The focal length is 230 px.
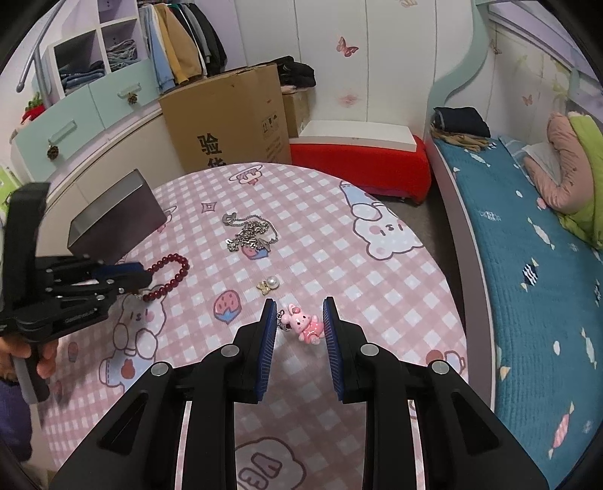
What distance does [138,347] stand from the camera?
0.553ft

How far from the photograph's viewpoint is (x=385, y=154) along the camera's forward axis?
3.429ft

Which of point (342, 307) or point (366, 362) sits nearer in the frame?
point (366, 362)

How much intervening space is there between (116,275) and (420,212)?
1.383 meters

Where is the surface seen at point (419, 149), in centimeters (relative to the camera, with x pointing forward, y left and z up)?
(104.2, -65.3, 54.8)

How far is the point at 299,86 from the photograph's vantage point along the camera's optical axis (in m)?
1.011

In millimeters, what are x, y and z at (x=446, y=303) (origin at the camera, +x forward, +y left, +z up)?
(163, -125, -44)

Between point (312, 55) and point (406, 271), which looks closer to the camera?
point (406, 271)

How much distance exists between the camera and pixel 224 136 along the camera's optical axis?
0.801 meters

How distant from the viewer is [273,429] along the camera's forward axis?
0.402 feet

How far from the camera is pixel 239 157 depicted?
87.6cm

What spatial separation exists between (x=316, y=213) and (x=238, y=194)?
0.377 ft

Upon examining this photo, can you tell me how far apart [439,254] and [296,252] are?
1.047 m

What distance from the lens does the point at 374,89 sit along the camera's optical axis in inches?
42.17

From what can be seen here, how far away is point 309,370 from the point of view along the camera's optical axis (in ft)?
0.488

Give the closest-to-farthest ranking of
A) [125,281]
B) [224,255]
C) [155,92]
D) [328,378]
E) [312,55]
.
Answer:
[328,378]
[125,281]
[224,255]
[155,92]
[312,55]

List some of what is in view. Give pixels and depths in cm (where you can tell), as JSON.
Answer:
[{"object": "pink rabbit charm", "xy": [303, 324], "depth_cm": 12.6}, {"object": "teal-sheeted bed", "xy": [527, 283]}, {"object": "cardboard box", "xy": [229, 120], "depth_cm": 74.0}, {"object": "checked tablecloth", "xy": [339, 264], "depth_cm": 20.6}, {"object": "red bench", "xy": [362, 166], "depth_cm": 113.6}]

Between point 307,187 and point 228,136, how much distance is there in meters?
0.691
